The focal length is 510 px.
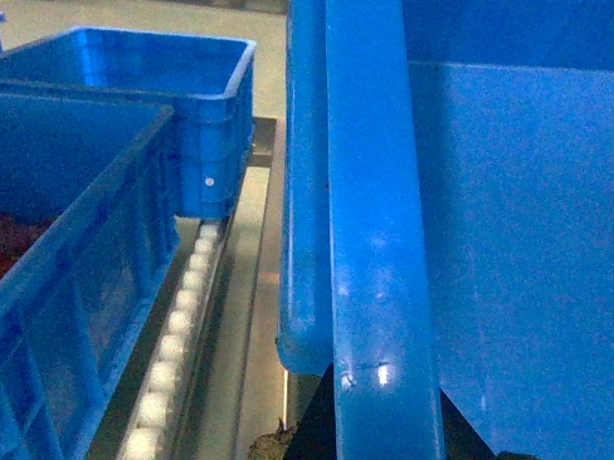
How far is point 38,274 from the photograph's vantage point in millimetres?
289

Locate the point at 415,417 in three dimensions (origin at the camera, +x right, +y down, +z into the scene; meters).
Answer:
(0.015, 0.025, 0.066)

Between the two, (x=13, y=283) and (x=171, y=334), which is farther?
(x=171, y=334)

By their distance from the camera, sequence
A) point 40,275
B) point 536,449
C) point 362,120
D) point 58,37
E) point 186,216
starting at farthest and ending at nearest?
1. point 58,37
2. point 186,216
3. point 40,275
4. point 536,449
5. point 362,120

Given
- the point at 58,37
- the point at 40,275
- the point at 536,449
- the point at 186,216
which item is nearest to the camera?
the point at 536,449

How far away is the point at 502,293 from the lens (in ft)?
0.812

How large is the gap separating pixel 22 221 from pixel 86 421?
327 millimetres

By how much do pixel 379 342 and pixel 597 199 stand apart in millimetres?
253

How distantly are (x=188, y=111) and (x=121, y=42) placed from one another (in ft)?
1.486

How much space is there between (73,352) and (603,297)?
32.6 centimetres

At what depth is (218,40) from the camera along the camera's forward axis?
93.9 cm

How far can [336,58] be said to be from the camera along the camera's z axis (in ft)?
0.314

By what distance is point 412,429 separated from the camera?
0.065 m

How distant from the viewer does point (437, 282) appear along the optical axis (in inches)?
10.48

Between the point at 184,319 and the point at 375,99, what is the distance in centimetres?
45.0

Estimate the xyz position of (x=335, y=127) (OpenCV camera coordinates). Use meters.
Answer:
(0.005, -0.017, 0.088)

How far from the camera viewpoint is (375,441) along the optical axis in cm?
6.5

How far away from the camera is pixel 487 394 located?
0.734 ft

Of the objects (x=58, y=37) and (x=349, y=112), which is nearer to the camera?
(x=349, y=112)

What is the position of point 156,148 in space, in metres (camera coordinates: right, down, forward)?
(-0.144, -0.078, 0.502)

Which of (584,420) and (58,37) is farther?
(58,37)

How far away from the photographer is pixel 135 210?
461 mm

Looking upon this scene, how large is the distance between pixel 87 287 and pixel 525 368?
11.36 inches
